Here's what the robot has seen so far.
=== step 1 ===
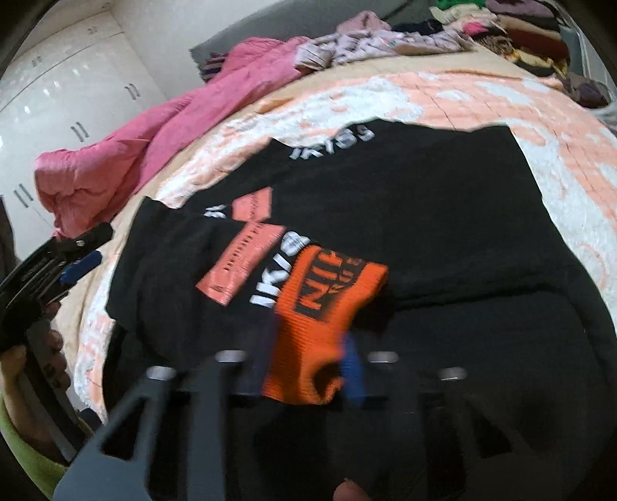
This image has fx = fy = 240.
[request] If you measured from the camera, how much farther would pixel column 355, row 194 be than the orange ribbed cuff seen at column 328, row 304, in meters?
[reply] 0.068 m
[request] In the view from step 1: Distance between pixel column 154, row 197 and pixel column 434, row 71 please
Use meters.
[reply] 0.738 m
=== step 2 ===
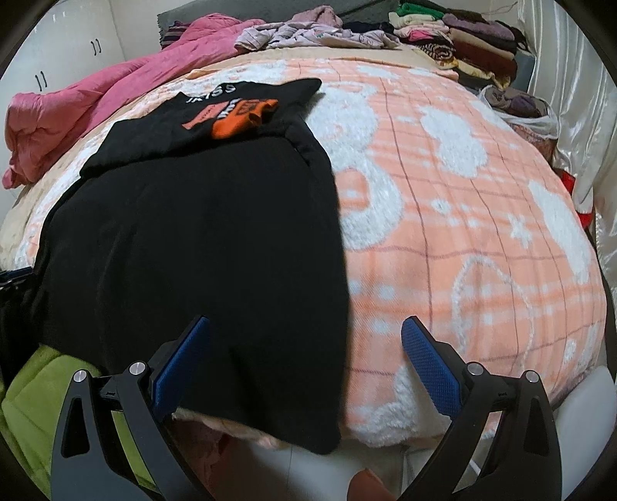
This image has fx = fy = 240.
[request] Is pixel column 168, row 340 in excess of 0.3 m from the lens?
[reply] no
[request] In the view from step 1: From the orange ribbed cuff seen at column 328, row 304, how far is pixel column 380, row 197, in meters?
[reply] 0.098 m
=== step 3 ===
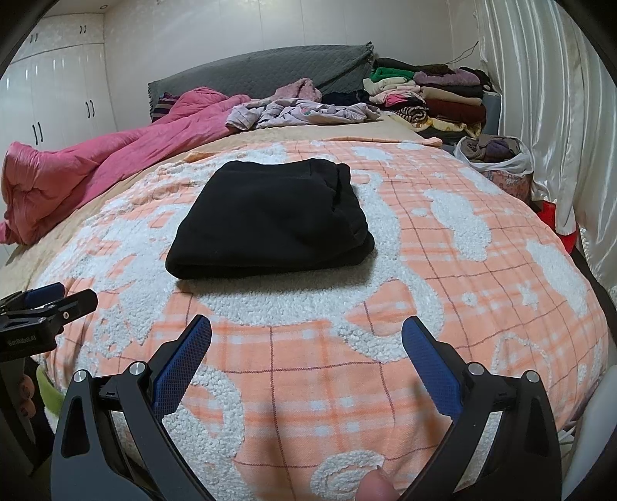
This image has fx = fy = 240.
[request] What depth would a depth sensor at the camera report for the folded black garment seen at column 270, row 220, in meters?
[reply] 0.214 m
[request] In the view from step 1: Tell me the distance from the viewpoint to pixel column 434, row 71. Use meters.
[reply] 0.370 m
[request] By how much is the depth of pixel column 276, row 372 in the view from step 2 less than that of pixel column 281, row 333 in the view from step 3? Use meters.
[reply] 0.071 m
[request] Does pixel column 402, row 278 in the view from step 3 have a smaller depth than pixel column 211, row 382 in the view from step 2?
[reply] no
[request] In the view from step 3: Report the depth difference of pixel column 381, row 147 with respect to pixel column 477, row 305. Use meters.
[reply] 0.406 m
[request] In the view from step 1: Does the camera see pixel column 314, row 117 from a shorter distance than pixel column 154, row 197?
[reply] yes
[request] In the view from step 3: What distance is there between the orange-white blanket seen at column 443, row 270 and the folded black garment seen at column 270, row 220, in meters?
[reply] 0.178 m
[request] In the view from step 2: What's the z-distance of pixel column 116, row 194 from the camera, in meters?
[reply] 0.196 m
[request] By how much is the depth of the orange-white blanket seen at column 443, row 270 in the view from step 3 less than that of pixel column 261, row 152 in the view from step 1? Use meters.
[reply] 0.059 m
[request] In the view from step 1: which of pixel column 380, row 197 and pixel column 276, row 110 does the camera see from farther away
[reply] pixel column 276, row 110
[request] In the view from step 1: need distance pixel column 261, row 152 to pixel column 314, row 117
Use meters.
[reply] 0.127 m
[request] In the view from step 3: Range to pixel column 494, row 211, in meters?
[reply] 0.288 m
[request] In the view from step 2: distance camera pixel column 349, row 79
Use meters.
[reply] 0.354 m
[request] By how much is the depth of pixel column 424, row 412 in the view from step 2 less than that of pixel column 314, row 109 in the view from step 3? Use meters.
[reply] 0.908 m
